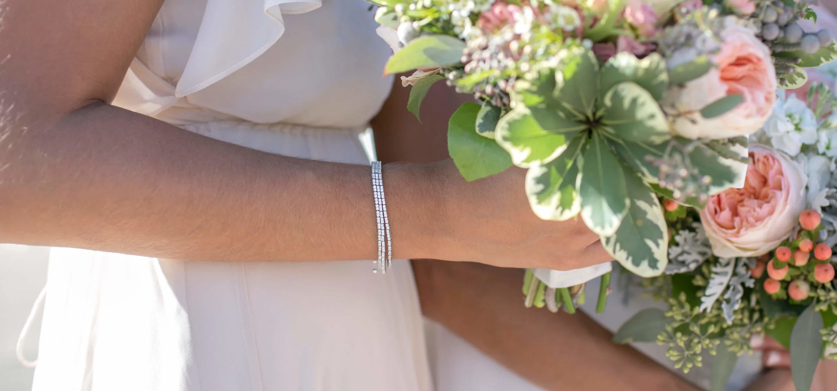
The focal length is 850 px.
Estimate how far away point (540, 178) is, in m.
0.404
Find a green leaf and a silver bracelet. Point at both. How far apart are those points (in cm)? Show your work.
Green leaf: pixel (640, 232), depth ≈ 41.2 cm
Silver bracelet: pixel (381, 221), depth ≈ 54.7 cm
Gap in the image plane ≈ 13.2 cm
Depth gap = 54.7 - 41.2 = 13.5 cm
Straight-line distance = √(gap in the image plane² + depth gap²) = √(13.2² + 13.5²) = 18.9 cm
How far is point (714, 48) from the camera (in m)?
0.386
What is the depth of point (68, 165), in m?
0.464
